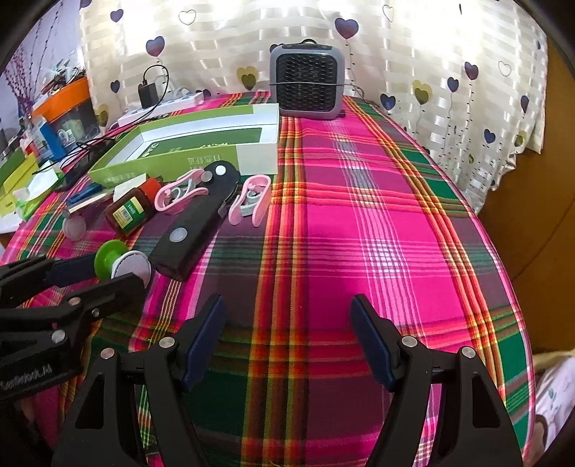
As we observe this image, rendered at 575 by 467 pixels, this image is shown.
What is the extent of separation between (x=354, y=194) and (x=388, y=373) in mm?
162

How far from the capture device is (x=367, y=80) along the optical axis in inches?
17.36

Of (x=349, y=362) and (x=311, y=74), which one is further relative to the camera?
(x=311, y=74)

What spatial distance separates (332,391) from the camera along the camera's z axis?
3.66 inches

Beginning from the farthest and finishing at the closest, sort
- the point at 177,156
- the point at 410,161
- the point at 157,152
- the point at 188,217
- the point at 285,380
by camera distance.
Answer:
the point at 157,152 > the point at 410,161 > the point at 177,156 > the point at 188,217 > the point at 285,380

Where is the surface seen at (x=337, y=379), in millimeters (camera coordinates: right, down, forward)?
(27, 72, 97)

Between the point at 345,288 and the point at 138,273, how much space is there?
13.4 cm

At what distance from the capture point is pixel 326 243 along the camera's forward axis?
156 mm

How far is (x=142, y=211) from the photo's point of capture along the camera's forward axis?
16.0 centimetres

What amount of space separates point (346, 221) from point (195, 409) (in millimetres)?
165

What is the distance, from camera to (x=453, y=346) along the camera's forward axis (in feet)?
0.327

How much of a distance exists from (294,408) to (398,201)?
0.187 metres

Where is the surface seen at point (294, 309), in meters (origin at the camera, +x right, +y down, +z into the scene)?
(0.005, 0.040, 0.124)

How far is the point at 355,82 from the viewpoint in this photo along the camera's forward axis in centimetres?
46.7

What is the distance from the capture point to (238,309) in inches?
4.89

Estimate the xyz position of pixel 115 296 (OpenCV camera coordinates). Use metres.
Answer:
(-0.096, 0.031, 0.094)

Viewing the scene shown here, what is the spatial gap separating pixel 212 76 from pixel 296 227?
1.869 ft

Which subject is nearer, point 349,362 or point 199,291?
point 349,362

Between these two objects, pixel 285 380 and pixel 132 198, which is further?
pixel 132 198

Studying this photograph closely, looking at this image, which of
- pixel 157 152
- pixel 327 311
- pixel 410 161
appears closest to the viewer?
pixel 327 311

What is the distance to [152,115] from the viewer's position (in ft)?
1.412

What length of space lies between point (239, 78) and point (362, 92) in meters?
0.336

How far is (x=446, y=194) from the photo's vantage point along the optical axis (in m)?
0.200
